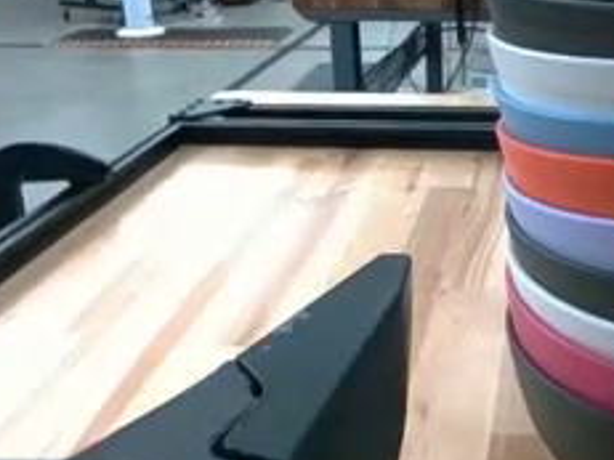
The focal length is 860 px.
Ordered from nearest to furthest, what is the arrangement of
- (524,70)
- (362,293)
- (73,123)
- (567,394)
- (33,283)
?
(362,293), (524,70), (567,394), (33,283), (73,123)

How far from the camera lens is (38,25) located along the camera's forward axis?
519.3 centimetres

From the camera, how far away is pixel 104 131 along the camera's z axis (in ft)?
11.84

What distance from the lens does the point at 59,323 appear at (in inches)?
21.05

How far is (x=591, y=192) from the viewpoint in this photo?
249 mm

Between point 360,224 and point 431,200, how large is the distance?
0.06 meters

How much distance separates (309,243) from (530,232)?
336 mm

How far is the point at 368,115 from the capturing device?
0.82 meters

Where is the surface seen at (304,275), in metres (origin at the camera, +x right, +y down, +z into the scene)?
(0.001, 0.028, 0.561)

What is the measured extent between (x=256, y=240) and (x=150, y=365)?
0.506 feet

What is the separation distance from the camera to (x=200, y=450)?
0.216ft

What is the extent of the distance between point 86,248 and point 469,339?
28.9 centimetres

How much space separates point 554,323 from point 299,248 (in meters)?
0.33

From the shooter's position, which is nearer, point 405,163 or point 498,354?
point 498,354

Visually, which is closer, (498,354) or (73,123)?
(498,354)

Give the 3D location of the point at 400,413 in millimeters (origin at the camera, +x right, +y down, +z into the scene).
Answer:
(11, 21, 100)

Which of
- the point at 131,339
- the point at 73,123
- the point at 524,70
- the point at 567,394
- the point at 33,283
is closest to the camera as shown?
the point at 524,70

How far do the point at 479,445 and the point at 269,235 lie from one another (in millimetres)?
274

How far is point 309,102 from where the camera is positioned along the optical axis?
86.0 centimetres

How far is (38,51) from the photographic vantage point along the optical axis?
5011 millimetres

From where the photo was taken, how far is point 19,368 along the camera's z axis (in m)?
0.50

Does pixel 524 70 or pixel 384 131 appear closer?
pixel 524 70

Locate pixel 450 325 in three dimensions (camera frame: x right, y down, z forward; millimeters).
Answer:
(82, 54, 486)
